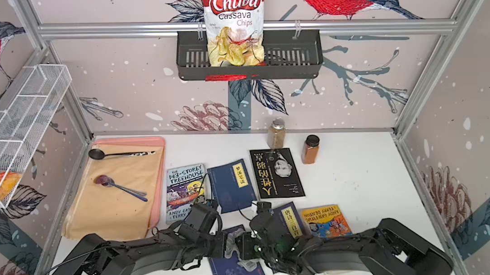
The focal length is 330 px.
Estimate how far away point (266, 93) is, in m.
1.18
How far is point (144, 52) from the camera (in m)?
1.05
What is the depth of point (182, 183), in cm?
105.6
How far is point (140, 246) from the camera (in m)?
0.56
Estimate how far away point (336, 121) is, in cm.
125.5
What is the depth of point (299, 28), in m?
0.92
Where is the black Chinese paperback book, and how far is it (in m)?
(277, 176), 1.085 m
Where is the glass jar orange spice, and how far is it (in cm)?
(310, 149), 108.3 cm
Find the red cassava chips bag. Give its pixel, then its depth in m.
(233, 4), 0.830 m
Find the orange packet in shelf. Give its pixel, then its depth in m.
(7, 183), 0.688 m
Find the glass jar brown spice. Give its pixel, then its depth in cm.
(277, 130), 111.9 cm
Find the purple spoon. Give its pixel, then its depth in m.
(103, 180), 1.090 m
